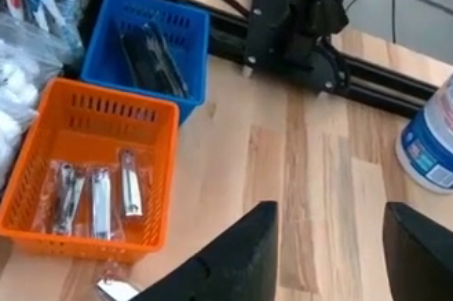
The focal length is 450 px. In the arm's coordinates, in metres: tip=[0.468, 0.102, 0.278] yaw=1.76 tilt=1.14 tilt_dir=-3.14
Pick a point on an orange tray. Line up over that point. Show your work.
Orange tray: at (94, 121)
Going straight down, the gripper lands: below the image
Gap right in the image ≈ -0.105 m
Gap up in the image ≈ 0.237 m
Image right, in the arm's axes = (cos(yaw), sin(yaw)) = (cos(1.76), sin(1.76)) = (-0.188, 0.982)
Image up, in the arm's axes = (-sin(yaw), cos(yaw)) = (-0.982, -0.188)
Move = gap right × image right + gap up × image up = -0.105 × (-0.188, 0.982) + 0.237 × (-0.982, -0.188) = (-0.213, -0.148) m
Target = tip + move = (0.468, 0.102) + (-0.213, -0.148) = (0.255, -0.046) m
Length of the move = √((-0.213)² + (-0.148)²) = 0.259 m
Lined up before the move (within 0.02 m)? 0.259 ≥ 0.02, so no
